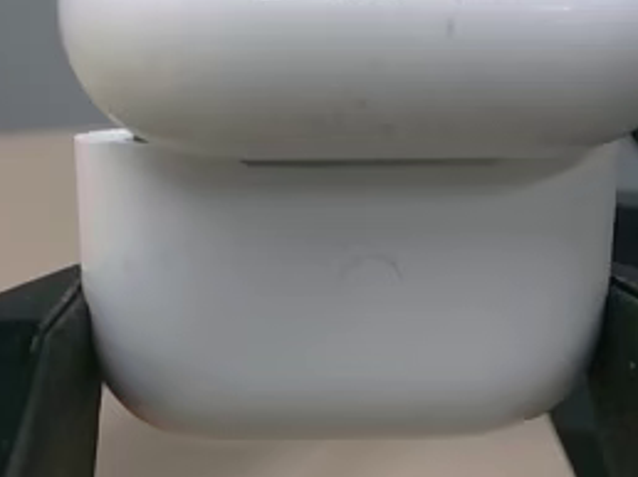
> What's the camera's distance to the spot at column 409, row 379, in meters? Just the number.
0.088
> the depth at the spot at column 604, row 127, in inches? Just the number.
3.0
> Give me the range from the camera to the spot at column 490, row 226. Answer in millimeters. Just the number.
85
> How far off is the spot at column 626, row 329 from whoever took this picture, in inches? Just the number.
3.5
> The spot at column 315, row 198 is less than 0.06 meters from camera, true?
no
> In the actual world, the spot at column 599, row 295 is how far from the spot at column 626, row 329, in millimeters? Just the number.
4
